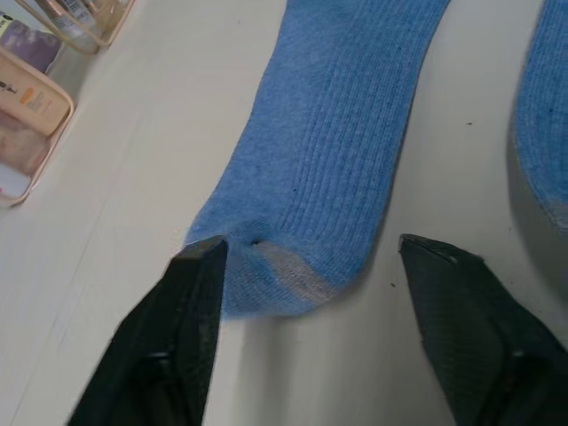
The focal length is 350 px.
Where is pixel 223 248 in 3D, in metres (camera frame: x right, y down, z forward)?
(-0.015, 0.010, 0.091)

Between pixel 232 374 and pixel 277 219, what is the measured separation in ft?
0.185

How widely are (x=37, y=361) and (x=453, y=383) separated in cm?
22.5

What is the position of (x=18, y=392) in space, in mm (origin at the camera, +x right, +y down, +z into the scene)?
(-151, 103, 199)

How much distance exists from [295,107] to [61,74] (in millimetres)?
426

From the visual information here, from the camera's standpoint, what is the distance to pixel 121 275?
0.606ft

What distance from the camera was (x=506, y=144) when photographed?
96 millimetres

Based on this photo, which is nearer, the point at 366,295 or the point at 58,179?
the point at 366,295

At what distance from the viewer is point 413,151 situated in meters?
0.114

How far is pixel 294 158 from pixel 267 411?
82 mm

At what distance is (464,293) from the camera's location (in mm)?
66

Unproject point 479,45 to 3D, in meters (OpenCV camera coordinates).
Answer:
(0.065, -0.054, 0.114)

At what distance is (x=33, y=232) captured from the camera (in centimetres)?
29.2

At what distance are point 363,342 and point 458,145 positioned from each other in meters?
0.064

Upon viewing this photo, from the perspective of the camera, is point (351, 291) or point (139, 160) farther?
point (139, 160)

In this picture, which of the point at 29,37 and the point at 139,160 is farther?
the point at 29,37

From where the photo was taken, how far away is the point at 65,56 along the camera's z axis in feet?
1.498

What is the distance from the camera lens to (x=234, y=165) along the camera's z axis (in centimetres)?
14.4

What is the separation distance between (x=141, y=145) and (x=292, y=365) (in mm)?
185

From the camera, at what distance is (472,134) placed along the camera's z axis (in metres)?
0.103

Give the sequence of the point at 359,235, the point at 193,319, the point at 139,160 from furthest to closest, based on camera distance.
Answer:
1. the point at 139,160
2. the point at 359,235
3. the point at 193,319

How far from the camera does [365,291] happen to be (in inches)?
4.11

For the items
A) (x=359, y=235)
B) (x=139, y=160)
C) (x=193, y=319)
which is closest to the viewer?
(x=193, y=319)
